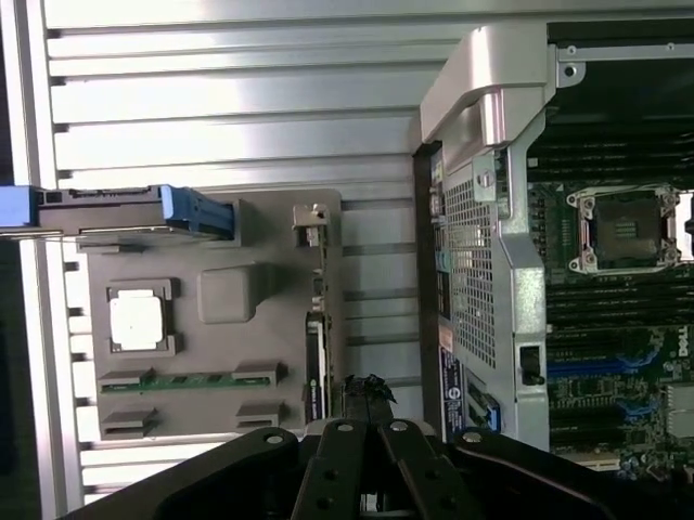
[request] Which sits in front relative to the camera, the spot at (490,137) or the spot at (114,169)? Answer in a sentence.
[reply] It's the spot at (490,137).
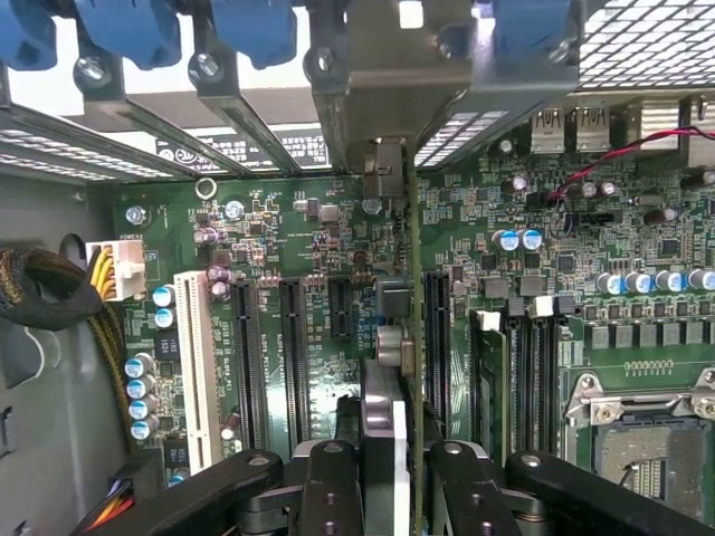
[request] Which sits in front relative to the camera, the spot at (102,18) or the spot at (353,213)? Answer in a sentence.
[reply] It's the spot at (102,18).
